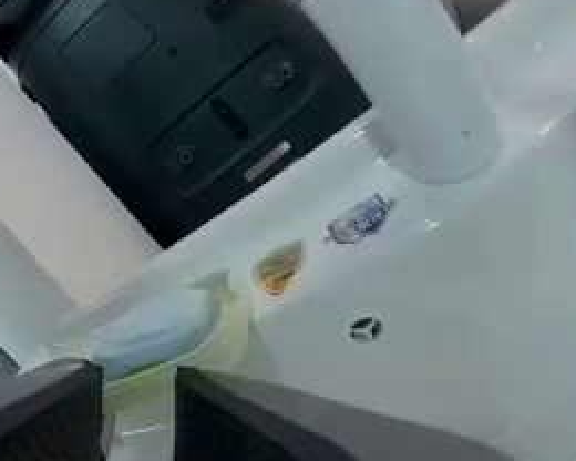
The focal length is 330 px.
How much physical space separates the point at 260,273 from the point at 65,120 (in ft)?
1.711

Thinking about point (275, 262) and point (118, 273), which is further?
point (118, 273)

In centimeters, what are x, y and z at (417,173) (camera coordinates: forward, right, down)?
(19.1, 7.1, -2.9)

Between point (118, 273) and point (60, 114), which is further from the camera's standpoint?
point (60, 114)

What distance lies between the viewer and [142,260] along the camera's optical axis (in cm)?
49.7

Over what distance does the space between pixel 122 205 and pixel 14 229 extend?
239mm

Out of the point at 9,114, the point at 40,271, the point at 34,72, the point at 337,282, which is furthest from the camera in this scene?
the point at 34,72

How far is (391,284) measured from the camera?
0.182m

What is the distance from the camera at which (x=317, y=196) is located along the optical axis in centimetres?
23.2

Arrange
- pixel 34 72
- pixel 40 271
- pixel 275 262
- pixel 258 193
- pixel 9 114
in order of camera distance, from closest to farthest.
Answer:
pixel 275 262
pixel 258 193
pixel 40 271
pixel 9 114
pixel 34 72

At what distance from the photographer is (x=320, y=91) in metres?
0.599

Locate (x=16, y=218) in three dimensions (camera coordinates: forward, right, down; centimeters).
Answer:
(30.0, -30.7, -1.2)

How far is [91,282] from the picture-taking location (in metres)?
0.371

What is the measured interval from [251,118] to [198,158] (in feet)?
0.381

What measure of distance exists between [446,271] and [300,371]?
0.094 meters

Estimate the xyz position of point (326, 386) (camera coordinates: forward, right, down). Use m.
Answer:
(0.193, 0.026, 0.088)

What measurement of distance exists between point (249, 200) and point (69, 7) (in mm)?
529

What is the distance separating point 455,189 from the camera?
0.177 metres

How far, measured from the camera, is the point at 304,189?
0.241 meters

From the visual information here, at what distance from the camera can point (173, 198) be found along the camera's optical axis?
584mm

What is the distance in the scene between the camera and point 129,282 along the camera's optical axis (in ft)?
0.966

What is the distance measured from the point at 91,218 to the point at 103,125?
197mm

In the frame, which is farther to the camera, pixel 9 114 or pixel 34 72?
pixel 34 72
